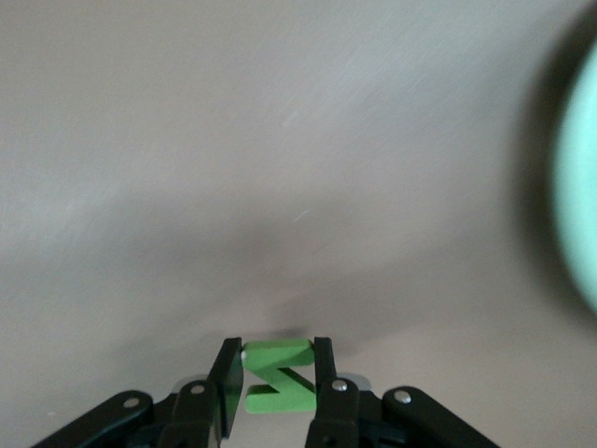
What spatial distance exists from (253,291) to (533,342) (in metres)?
0.147

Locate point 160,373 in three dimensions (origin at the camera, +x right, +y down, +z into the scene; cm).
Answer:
(-7.2, 7.6, 18.5)

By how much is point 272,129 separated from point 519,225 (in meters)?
0.127

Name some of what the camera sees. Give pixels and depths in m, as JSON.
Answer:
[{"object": "green letter", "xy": [277, 378], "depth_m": 0.149}]

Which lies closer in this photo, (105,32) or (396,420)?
(396,420)

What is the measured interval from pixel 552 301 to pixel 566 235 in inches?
1.84

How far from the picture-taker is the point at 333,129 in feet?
0.545

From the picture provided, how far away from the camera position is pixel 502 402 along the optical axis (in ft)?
0.631

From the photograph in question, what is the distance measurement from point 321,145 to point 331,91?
24 mm

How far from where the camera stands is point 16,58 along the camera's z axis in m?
0.158

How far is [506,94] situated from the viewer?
0.540ft

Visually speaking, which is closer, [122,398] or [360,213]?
[122,398]

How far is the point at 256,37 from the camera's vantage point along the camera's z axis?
159 mm

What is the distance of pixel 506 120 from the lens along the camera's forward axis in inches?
6.55

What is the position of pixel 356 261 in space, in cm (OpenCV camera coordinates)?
(2.8, 1.8, 17.7)

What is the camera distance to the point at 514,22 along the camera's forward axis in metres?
0.159

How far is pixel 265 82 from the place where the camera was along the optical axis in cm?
16.2

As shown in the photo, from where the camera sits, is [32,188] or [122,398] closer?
[122,398]
